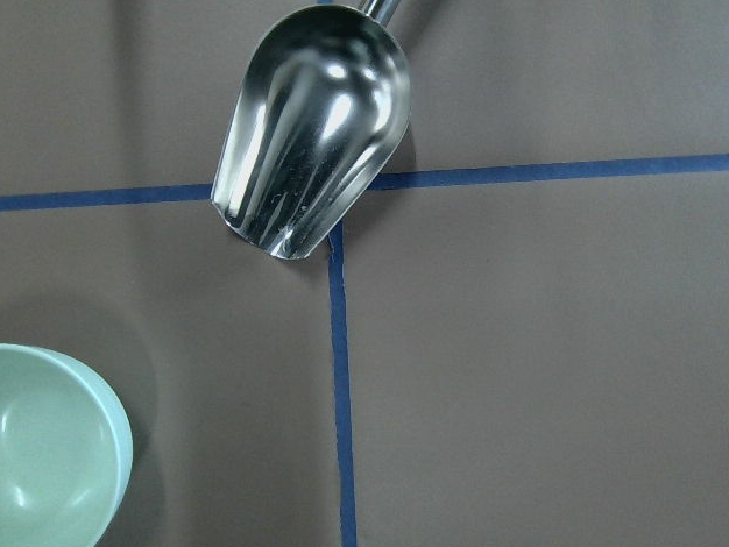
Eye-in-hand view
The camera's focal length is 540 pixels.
depth to pixel (259, 334): 13.7 inches
front-most of pixel (341, 18), the bowl at (45, 449): Pixel (341, 18)
depth to pixel (600, 343): 13.2 inches
Euclidean distance the bowl at (45, 449) to the scoop at (309, 123): 10.7 inches
d(pixel (600, 343), pixel (468, 128)): 6.2 inches
measured depth of the scoop at (309, 123): 12.5 inches
viewer distance to pixel (468, 128): 13.3 inches
